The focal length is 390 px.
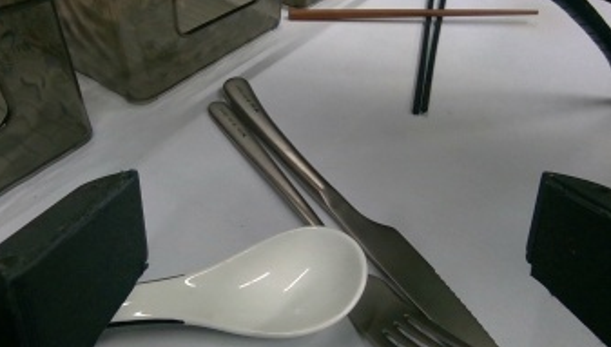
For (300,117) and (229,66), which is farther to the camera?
(229,66)

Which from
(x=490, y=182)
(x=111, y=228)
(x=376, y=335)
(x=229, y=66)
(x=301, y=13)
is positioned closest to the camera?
(x=111, y=228)

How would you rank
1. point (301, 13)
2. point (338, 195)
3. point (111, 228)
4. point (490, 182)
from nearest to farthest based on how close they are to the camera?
1. point (111, 228)
2. point (338, 195)
3. point (490, 182)
4. point (301, 13)

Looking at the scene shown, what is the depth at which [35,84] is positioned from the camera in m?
0.165

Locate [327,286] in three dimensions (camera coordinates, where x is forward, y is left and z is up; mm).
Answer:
(151, -8, -43)

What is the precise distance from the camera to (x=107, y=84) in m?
0.232

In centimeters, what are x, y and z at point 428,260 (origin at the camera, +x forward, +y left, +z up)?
(18.3, -5.7, -4.0)

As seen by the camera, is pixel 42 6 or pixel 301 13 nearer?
pixel 42 6

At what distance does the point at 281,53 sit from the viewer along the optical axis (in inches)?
11.44

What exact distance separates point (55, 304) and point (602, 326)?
0.301ft

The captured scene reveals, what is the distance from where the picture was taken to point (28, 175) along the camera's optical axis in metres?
0.184

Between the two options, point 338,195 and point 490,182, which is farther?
point 490,182

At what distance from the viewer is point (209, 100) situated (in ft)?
0.793

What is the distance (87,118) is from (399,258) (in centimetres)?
16.9

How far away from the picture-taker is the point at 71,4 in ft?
0.667

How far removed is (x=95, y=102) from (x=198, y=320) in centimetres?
15.3

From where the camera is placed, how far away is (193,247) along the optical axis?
0.172 meters

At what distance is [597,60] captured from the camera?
350 mm

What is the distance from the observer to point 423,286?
0.552 ft

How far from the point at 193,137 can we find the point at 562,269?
0.185 meters

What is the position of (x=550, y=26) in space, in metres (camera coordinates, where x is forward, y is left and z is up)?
(0.391, -0.247, 0.148)

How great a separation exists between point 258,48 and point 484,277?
213 mm

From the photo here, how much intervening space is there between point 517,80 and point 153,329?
30.6 cm
